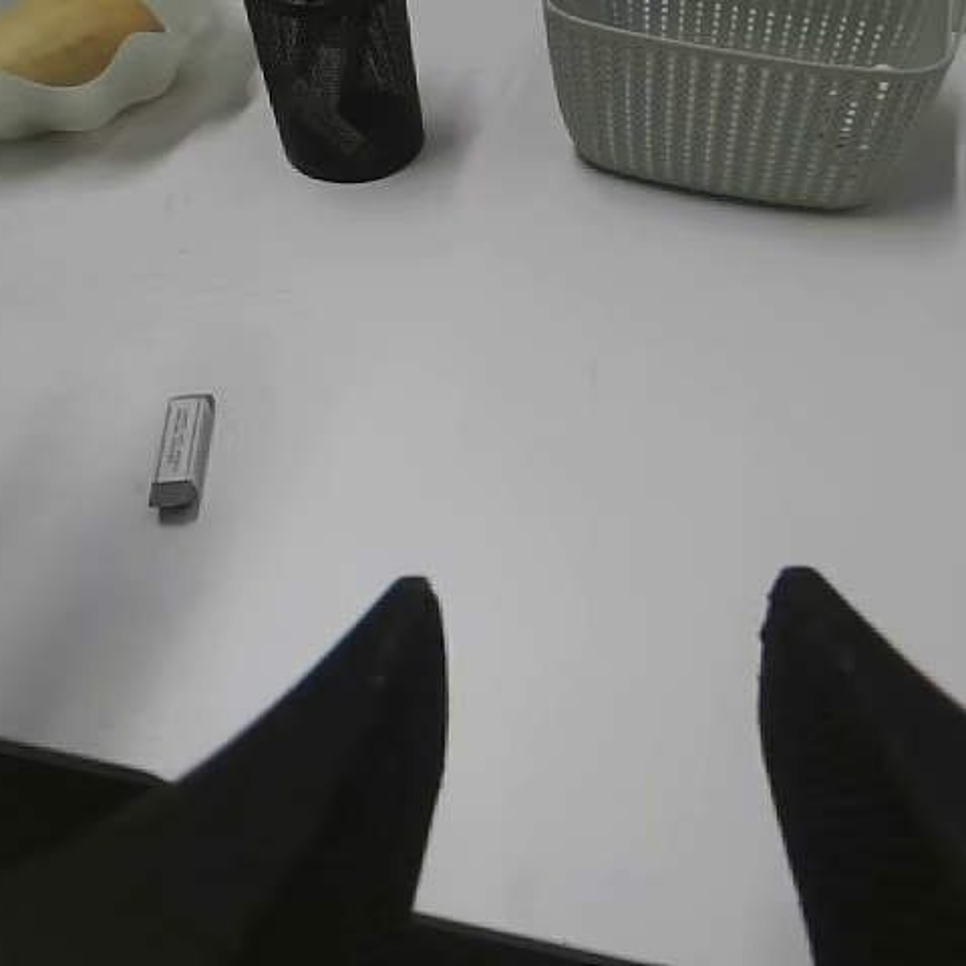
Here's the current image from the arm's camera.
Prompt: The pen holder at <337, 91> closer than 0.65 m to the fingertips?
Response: yep

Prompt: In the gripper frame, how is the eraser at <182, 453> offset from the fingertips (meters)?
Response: 0.165 m to the left, 0.093 m down, 0.264 m forward

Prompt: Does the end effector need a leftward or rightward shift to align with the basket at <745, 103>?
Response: right

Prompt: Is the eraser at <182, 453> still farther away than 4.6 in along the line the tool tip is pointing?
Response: yep

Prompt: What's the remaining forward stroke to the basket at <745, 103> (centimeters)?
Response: 38.9 cm

